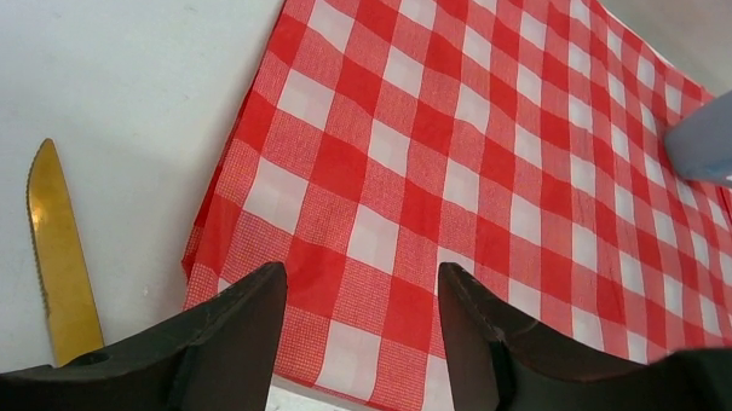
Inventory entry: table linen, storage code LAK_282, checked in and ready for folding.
Quick one: depth of the gold knife at (57, 258)?
Answer:
0.181m
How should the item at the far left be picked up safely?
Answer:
By the handle, avoiding the serrated edge
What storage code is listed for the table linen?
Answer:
The storage code listed for the table linen is LAK_282.
Operator question: is the gold knife at (57, 258) to the gripper's left in this view? True or false?
Answer:
true
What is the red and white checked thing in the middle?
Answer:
A folded piece of cloth
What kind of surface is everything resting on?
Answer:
A smooth white surface
